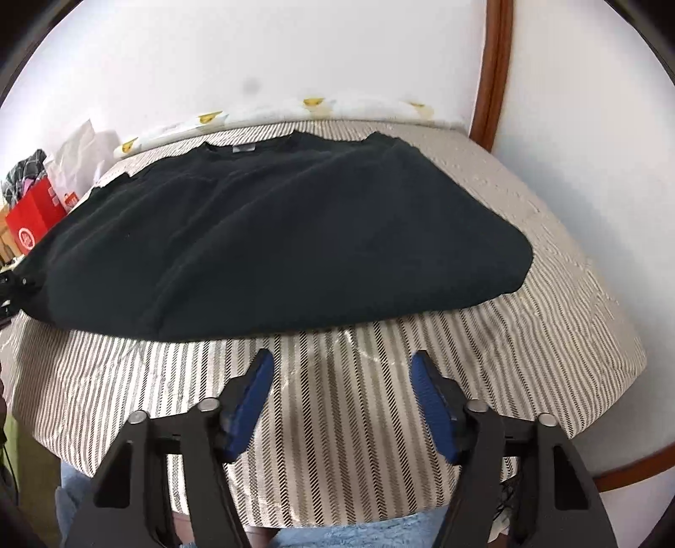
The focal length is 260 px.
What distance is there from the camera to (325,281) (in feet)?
0.485

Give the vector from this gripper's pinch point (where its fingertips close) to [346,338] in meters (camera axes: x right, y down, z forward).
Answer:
(0.000, -0.007, 0.024)

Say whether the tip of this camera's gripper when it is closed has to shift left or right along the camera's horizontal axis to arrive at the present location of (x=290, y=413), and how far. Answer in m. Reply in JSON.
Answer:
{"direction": "left", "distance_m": 0.029}

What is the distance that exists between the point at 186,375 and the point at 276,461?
7.4 cm

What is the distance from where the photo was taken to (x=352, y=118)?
1.548 ft

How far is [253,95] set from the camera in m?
0.447

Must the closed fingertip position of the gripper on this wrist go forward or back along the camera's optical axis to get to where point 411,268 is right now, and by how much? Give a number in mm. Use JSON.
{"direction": "forward", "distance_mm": 22}

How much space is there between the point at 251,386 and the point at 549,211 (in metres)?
0.414

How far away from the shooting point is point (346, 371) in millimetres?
140

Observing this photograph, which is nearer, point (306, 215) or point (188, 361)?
point (188, 361)

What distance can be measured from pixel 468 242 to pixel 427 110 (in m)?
0.492

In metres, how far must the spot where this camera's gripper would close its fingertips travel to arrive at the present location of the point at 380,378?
0.024

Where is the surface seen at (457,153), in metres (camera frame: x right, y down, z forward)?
(0.197, -0.236, 0.382)

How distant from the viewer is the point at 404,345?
0.151 m

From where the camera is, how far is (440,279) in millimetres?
148

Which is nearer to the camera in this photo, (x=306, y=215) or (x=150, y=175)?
(x=306, y=215)

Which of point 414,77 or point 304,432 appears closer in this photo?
point 304,432

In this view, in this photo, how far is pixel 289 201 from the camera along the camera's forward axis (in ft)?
0.609

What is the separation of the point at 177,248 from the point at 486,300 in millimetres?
224

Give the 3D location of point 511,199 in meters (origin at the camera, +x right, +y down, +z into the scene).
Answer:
(0.224, -0.120, 0.285)

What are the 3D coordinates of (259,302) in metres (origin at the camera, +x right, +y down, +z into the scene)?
(-0.048, 0.008, 0.142)

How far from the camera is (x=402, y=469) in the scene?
10.5 cm

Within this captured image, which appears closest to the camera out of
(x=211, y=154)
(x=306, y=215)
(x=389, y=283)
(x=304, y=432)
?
(x=304, y=432)

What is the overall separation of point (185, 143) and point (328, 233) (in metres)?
0.511

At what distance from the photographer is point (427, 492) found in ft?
0.313

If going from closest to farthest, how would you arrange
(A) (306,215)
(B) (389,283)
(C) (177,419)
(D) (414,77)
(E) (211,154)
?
1. (C) (177,419)
2. (B) (389,283)
3. (A) (306,215)
4. (E) (211,154)
5. (D) (414,77)

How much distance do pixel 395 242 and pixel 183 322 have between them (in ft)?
0.467
